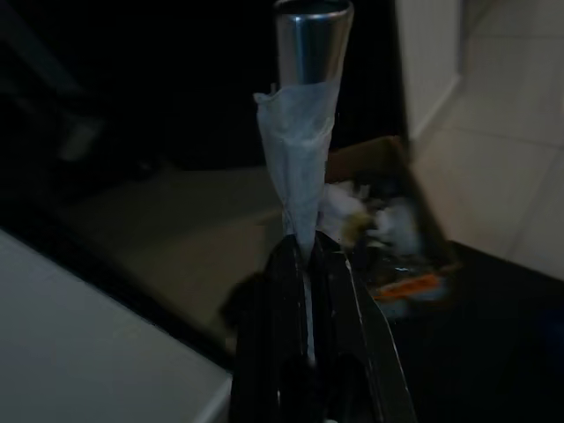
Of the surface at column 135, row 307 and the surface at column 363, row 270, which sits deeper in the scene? surface at column 363, row 270
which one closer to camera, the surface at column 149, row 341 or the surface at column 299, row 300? surface at column 299, row 300
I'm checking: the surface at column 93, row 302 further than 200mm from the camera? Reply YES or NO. YES.
